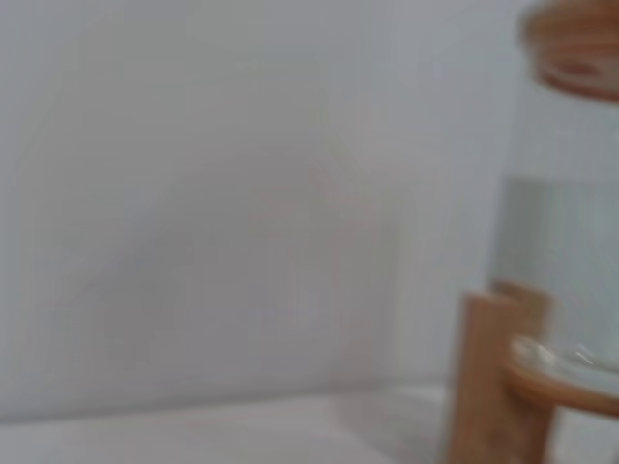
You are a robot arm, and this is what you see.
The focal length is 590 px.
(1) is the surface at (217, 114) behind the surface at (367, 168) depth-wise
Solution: No.
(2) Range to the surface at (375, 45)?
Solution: 52.1 centimeters.
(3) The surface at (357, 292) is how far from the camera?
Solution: 57.3 centimeters.
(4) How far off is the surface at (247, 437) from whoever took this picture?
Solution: 44.2 centimeters.
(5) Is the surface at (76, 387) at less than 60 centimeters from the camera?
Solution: Yes.
